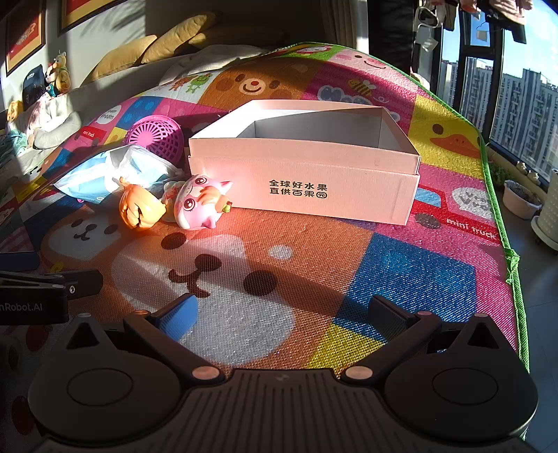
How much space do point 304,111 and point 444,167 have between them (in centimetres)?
22.1

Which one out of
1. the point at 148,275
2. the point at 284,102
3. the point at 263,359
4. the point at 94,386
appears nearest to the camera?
the point at 94,386

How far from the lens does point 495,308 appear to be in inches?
5.48

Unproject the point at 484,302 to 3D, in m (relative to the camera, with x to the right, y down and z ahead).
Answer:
(0.150, 0.050, 0.145)

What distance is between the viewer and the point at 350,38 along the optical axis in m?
0.65

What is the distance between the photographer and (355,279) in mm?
171

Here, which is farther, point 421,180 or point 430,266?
point 421,180

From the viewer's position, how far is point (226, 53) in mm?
765

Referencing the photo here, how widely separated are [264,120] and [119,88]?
3.747 ft

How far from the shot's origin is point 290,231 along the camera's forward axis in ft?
0.69

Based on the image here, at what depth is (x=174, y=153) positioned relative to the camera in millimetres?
275

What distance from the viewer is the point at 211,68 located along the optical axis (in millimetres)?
745

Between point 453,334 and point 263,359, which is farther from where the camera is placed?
point 263,359

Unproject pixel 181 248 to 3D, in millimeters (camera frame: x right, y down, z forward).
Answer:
(-80, 10, 196)

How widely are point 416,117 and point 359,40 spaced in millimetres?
480

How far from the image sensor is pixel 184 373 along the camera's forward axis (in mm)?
56

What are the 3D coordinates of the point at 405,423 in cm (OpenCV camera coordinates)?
(2.5, 3.8, 3.8)

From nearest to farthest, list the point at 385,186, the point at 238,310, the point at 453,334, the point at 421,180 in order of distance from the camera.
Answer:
the point at 453,334 → the point at 238,310 → the point at 385,186 → the point at 421,180

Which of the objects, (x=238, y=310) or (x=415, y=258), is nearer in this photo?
(x=238, y=310)

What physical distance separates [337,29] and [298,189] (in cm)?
85.4

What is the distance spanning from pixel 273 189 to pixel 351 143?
0.20 m

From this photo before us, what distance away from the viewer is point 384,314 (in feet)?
0.36

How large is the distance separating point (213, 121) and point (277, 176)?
0.979 feet
